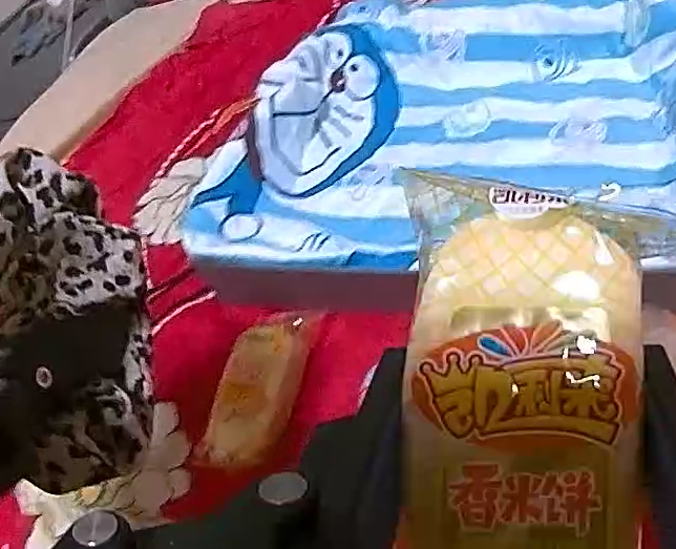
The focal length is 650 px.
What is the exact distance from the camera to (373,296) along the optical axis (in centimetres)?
32.6

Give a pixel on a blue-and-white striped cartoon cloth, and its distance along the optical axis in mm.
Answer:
(534,96), 404 mm

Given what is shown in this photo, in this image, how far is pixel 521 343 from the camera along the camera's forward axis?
0.318 feet

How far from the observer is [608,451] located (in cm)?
8.8

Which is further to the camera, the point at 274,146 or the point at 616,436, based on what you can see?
the point at 274,146

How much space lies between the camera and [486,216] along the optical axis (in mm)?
113

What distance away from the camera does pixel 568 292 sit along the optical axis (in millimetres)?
99

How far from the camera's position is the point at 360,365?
1.074 ft

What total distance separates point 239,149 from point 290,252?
0.328ft

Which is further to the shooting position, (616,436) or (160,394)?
(160,394)

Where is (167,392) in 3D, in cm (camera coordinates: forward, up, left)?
(35.7, -6.8, 10.0)

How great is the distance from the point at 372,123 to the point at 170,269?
168 mm

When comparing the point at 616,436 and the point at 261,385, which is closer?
the point at 616,436

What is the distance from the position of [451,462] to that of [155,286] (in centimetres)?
34.2

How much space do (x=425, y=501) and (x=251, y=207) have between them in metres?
0.319

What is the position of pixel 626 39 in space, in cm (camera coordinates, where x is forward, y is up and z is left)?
(37.5, 15.7, -18.8)

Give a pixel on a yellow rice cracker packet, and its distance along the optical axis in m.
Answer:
[524,410], 0.093 m

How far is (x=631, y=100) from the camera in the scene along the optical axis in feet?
1.199

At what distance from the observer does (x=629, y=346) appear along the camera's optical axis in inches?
3.75
